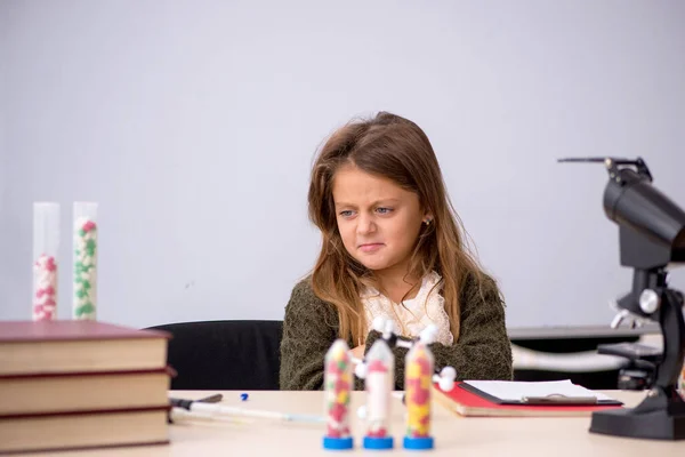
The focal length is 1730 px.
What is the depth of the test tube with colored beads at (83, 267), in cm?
173.1
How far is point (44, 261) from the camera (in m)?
1.718
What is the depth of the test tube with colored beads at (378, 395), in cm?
155.3
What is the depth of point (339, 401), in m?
1.550
